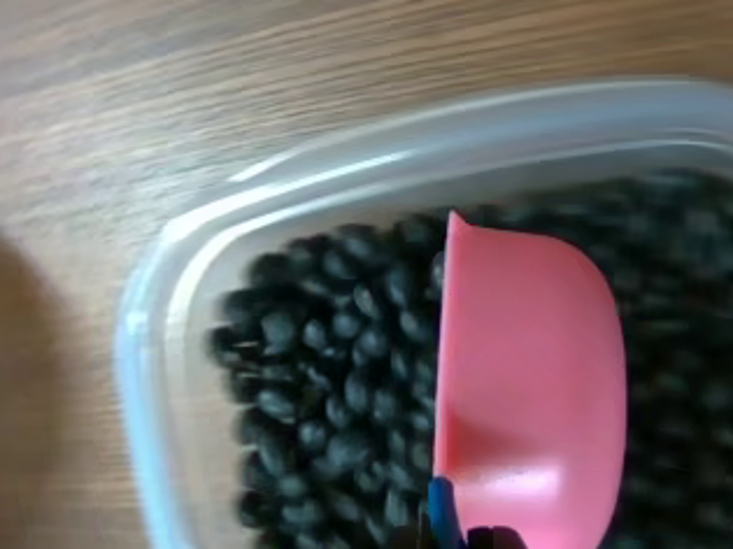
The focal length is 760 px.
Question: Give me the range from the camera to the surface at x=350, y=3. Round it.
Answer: 9in.

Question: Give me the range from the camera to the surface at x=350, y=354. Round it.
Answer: 7in.

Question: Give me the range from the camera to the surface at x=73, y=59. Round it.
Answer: 11in.

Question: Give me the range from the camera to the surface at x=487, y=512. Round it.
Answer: 5in.

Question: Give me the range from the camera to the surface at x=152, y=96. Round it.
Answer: 10in.

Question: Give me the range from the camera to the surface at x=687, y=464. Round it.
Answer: 6in.

